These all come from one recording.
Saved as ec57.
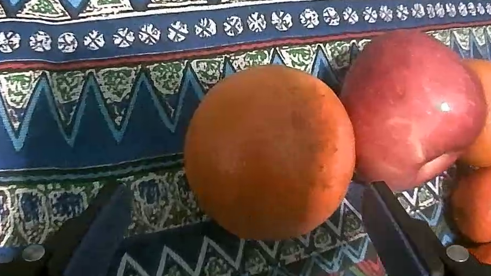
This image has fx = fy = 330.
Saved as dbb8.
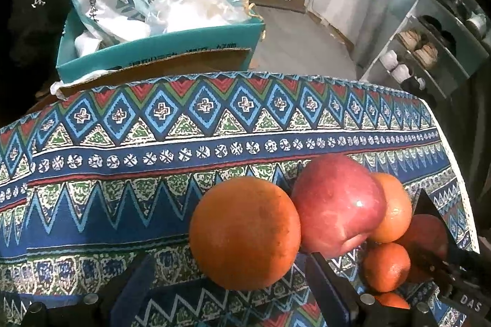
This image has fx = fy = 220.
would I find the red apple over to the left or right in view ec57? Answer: Right.
